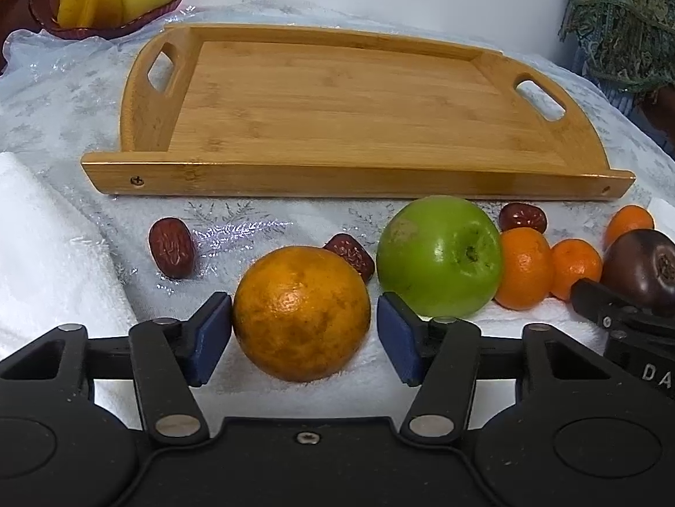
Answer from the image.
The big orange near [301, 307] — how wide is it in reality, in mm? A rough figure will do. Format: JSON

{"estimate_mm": 50}

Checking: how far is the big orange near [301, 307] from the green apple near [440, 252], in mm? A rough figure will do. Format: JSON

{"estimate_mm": 64}

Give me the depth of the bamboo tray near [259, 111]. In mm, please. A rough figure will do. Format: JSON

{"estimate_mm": 305}

